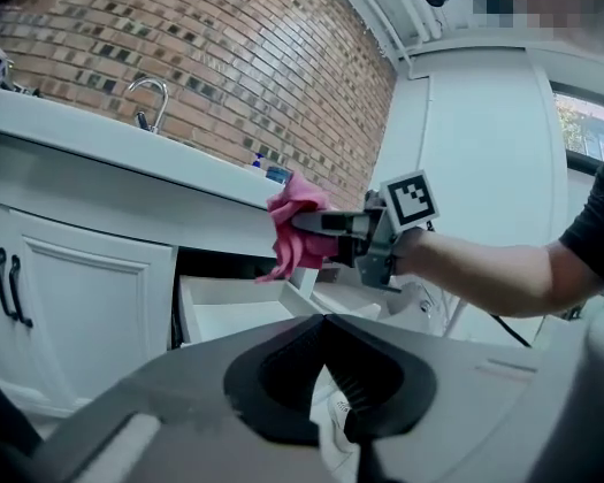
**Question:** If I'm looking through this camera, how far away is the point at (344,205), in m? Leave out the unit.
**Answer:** 1.191

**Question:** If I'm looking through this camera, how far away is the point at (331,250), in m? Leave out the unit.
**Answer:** 0.238

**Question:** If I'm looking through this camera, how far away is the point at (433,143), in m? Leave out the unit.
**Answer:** 0.950

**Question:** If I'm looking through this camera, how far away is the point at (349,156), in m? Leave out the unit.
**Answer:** 1.070

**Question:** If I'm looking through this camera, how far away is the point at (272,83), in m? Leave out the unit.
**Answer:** 0.624

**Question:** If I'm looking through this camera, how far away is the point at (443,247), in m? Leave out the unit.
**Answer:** 0.178

